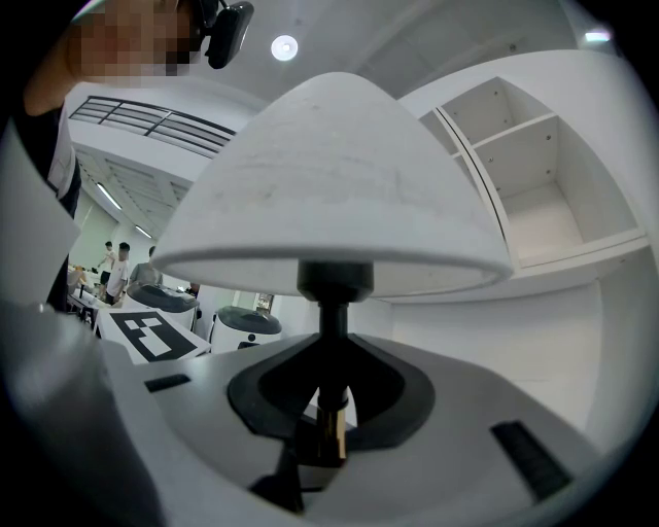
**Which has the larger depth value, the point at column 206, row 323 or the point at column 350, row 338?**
the point at column 206, row 323

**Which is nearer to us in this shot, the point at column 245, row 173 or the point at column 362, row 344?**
the point at column 245, row 173

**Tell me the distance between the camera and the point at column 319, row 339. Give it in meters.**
0.097 meters

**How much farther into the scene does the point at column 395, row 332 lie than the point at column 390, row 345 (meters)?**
0.453 meters

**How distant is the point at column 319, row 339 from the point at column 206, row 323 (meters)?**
1.836 meters

